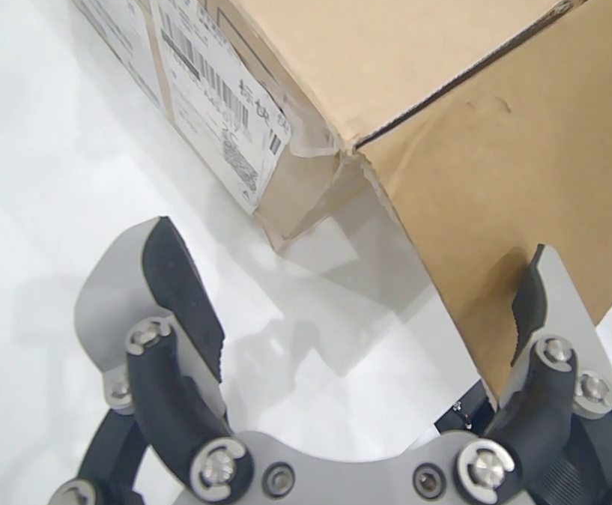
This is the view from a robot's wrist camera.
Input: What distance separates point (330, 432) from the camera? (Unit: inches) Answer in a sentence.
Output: It's about 9.5 inches away.
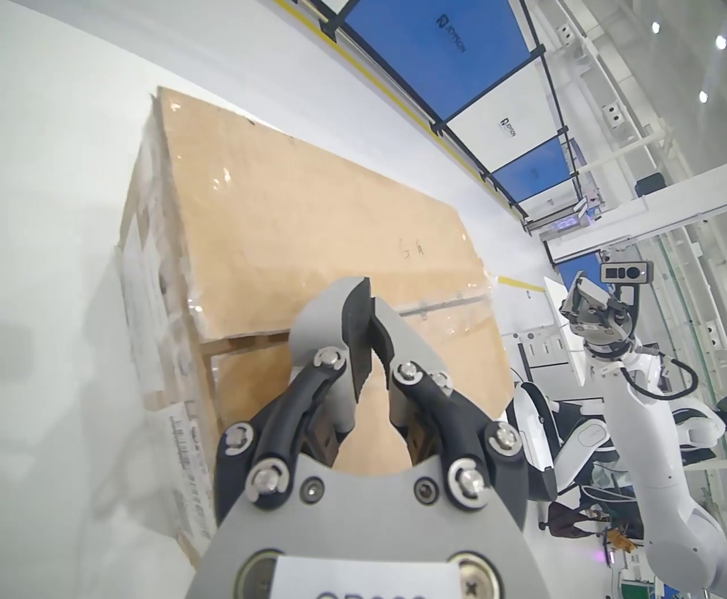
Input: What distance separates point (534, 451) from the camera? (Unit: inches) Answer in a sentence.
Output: It's about 61.6 inches away.
